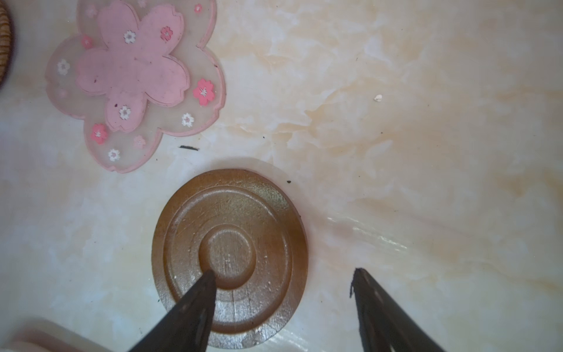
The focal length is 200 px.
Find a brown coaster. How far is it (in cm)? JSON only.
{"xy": [230, 258], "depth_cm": 13.9}
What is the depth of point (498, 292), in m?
0.121
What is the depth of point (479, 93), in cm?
12.9
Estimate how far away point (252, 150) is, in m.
0.144
